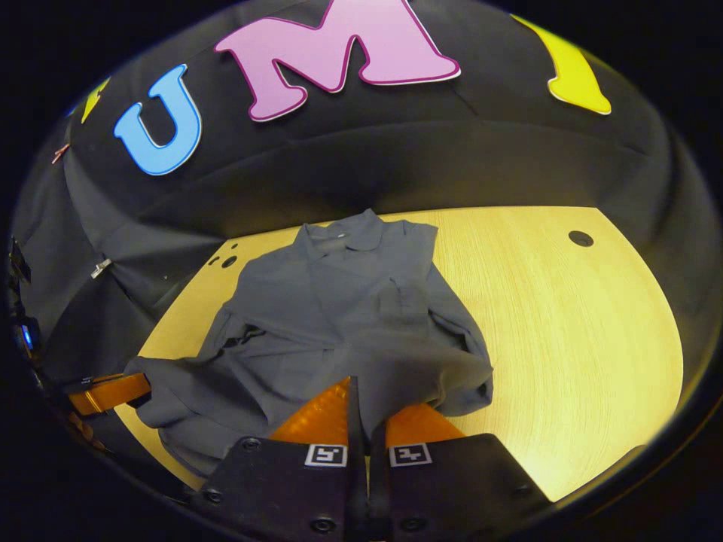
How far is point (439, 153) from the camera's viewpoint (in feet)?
1.219

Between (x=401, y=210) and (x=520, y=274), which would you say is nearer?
(x=520, y=274)

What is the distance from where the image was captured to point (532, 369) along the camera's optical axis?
0.635 feet

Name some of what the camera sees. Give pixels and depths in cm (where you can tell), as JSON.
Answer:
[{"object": "table", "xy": [577, 353]}, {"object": "dark grey shirt", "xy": [336, 315], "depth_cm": 31.3}]

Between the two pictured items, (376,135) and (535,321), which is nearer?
(535,321)

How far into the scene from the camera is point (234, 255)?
60.3cm

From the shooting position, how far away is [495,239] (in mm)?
385

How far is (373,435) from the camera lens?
0.076m

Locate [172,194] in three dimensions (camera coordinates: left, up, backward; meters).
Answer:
(0.490, 0.230, -0.453)

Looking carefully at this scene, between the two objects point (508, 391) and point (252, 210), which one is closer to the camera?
point (508, 391)

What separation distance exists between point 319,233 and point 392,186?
0.202 m

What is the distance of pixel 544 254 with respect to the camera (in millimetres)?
319

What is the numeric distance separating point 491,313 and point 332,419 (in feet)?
0.847

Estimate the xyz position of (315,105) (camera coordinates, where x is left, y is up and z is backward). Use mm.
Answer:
(73, 307, -302)

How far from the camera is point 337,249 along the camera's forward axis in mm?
470

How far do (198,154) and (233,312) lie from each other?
1.324 feet

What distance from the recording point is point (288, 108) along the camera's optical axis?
0.302m

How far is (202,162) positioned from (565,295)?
732mm
